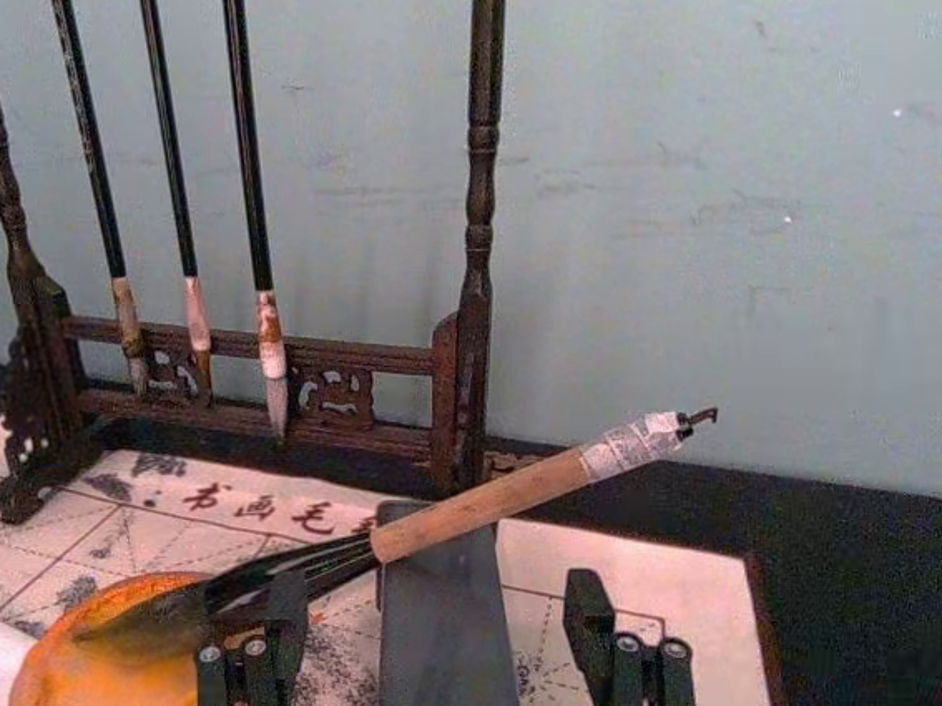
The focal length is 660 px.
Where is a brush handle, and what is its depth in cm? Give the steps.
Pixel: (645, 441)
Edge pixels: (374, 554), (684, 424)
Span in pixels = sqrt((684 - 374)^2 + (554 - 424)^2) = 336 px
Real span: about 11.6 cm
Depth = focal length * real span / span in pixels = 660 * 11.6 / 336 = 22.8 cm
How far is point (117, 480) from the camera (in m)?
0.408
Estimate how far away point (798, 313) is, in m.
0.363
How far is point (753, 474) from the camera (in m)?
0.402
